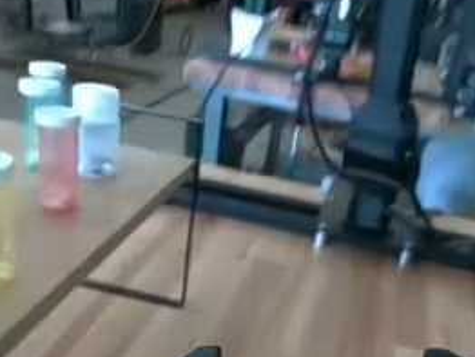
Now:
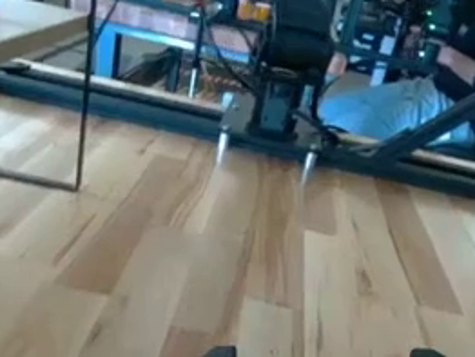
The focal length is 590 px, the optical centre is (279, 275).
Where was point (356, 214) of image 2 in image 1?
[448, 320]
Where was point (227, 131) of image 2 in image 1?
[324, 229]
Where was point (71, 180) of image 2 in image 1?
[177, 295]
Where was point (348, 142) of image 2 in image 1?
[445, 234]
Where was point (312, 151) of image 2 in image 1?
[407, 248]
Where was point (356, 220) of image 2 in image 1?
[448, 327]
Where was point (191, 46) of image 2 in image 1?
[294, 106]
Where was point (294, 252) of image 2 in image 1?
out of view
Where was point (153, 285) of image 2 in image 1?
out of view
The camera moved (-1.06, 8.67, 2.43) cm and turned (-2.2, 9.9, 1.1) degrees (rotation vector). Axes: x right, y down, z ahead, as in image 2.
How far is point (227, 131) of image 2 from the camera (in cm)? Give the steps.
Same point in image 1: (324, 229)
Lens distortion: small
Corrected for the turn = (324, 229) rotated by (2.2, -9.9, -1.1) degrees = (221, 206)
Parallax in y = 206 - 131 = 75 px
Pixels from centre = 206 - 275 = -69 px
Depth = (focal length × move down - pixels from centre × move ahead) / parallax = (590 × 8.67 - (-69) × 2.43) / 75 = (5115.3 - (-167.67)) / 75 = 5282.97 / 75 = 70.4 cm
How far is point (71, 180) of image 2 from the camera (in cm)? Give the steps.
Same point in image 1: (177, 295)
Lens distortion: small
Corrected for the turn = (177, 295) rotated by (2.2, -9.9, -1.1) degrees = (68, 276)
Parallax in y = 276 - 180 = 96 px
Pixels from centre = 276 - 275 = 1 px
Depth = (focal length × move down - pixels from centre × move ahead) / parallax = (590 × 8.67 - 1 × 2.43) / 96 = (5115.3 - 2.43) / 96 = 5112.87 / 96 = 53.3 cm
